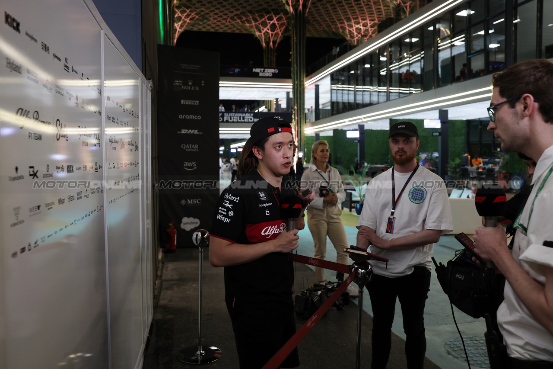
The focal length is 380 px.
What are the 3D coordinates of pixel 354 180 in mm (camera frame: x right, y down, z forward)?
(2683, -149, 12984)

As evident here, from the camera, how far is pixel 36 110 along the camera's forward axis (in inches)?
35.4

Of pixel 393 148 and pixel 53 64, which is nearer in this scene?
pixel 53 64

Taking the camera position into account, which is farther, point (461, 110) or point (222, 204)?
point (461, 110)

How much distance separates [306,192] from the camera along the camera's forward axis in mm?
2021

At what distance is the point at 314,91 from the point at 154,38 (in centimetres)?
2655

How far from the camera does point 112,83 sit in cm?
179

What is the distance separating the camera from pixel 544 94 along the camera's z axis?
1134 mm

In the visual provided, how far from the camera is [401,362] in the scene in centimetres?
287

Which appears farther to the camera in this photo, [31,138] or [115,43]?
[115,43]

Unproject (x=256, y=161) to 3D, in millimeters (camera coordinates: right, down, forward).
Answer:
(-95, -110, 1771)

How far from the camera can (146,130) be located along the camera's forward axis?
343 cm

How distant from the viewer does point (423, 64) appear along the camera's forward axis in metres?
16.8

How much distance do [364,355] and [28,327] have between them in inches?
106

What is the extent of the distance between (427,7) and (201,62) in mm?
11951

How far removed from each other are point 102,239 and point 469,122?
26984 mm

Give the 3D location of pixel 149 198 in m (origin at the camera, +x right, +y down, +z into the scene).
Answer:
(-1.17, 0.13, 3.48)

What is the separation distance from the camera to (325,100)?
33594mm

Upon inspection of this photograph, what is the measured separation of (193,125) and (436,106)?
12325mm

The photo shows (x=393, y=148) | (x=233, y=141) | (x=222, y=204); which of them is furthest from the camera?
(x=233, y=141)

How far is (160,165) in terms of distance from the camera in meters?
6.29

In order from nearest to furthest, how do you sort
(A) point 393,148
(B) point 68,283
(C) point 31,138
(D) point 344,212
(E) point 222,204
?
1. (C) point 31,138
2. (B) point 68,283
3. (E) point 222,204
4. (A) point 393,148
5. (D) point 344,212

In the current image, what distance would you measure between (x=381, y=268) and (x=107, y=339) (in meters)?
1.51
